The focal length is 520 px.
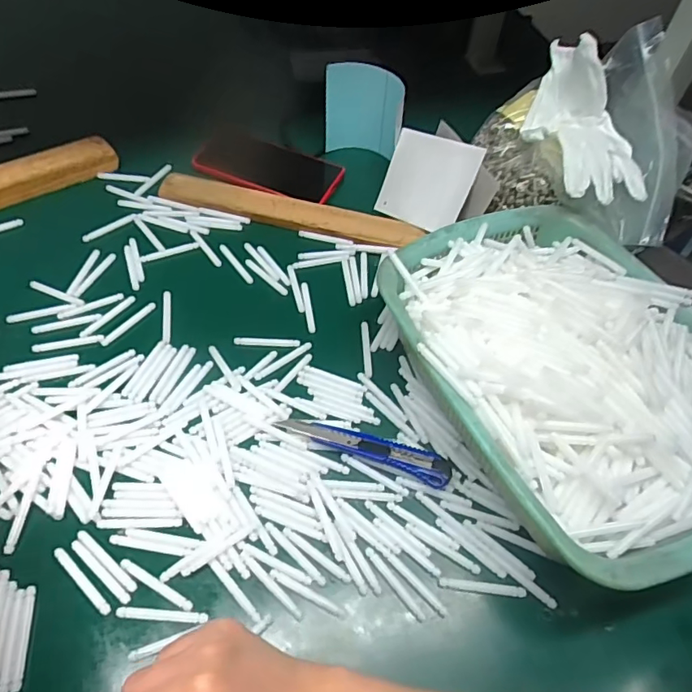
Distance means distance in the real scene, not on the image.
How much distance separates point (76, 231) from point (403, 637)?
0.481 m

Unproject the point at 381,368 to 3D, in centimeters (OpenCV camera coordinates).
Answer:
(3.1, 2.0, 45.8)

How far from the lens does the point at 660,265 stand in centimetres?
54.5

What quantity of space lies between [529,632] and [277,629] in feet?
0.552

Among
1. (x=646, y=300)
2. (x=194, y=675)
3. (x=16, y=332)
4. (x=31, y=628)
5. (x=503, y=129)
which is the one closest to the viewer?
(x=194, y=675)

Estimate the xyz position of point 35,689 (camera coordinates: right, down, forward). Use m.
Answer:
(-0.190, 0.210, 0.317)

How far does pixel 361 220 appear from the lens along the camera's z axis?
1.829 feet

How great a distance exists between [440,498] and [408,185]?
32.8 cm

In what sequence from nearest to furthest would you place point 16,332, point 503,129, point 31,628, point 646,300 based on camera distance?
point 31,628 < point 646,300 < point 16,332 < point 503,129

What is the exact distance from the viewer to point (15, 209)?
1.801 feet

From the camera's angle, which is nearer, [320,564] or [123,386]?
[320,564]

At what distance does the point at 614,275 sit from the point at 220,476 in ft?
1.204

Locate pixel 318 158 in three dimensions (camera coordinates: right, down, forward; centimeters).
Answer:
(-3.3, -22.9, 63.6)

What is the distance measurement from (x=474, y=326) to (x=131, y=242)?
357mm

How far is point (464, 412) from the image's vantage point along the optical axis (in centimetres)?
35.2

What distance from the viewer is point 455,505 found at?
392 millimetres

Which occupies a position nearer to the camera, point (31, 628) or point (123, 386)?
point (31, 628)

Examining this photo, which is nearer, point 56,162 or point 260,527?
point 260,527

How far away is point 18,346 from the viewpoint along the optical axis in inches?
17.86

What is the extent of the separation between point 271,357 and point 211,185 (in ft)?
0.750

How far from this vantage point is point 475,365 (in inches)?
14.70

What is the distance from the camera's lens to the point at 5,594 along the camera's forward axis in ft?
1.116

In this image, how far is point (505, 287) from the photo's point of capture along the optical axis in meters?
0.424
